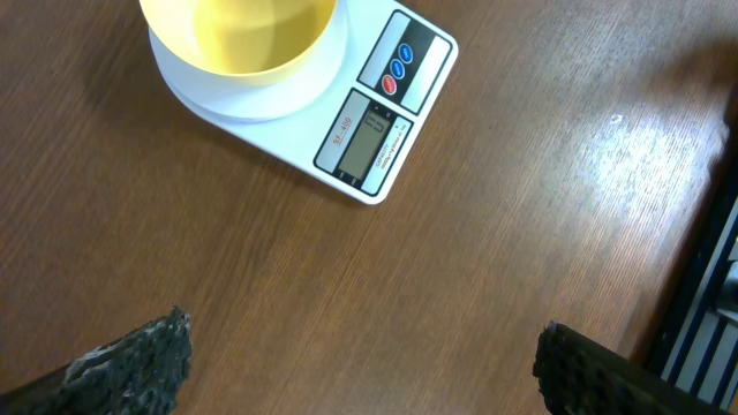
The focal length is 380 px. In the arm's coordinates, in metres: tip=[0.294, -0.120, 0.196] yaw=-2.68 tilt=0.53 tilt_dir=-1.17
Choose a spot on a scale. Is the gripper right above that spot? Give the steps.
Scale: at (337, 120)
Where the gripper would land: (359, 270)
Error right in the picture ≈ -0.018 m
Error up in the picture ≈ 0.114 m
Picture right, in the arm's axes = (cos(yaw), sin(yaw)) = (cos(-2.68), sin(-2.68)) = (-0.895, -0.445)
Picture up, in the arm's axes = (-sin(yaw), cos(yaw)) = (0.445, -0.895)
Move = error right * picture right + error up * picture up = -0.018 * (-0.895, -0.445) + 0.114 * (0.445, -0.895) = (0.067, -0.094) m
Goal = tip + move = (0.294, -0.120) + (0.067, -0.094) = (0.361, -0.214) m
Distance to move = sqrt(0.067^2 + (-0.094)^2) = 0.115 m
Lined up (within 0.02 m)? 0.115 >= 0.02, so no
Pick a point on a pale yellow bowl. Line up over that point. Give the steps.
Pale yellow bowl: at (247, 39)
Where the gripper would land: (359, 270)
Error right in the picture ≈ -0.081 m
Error up in the picture ≈ 0.164 m
Picture right, in the arm's axes = (cos(yaw), sin(yaw)) = (cos(-2.68), sin(-2.68)) = (-0.895, -0.445)
Picture up, in the arm's axes = (-sin(yaw), cos(yaw)) = (0.445, -0.895)
Move = error right * picture right + error up * picture up = -0.081 * (-0.895, -0.445) + 0.164 * (0.445, -0.895) = (0.145, -0.111) m
Goal = tip + move = (0.294, -0.120) + (0.145, -0.111) = (0.439, -0.231) m
Distance to move = sqrt(0.145^2 + (-0.111)^2) = 0.183 m
Already lined up (within 0.02 m)? 0.183 >= 0.02, so no
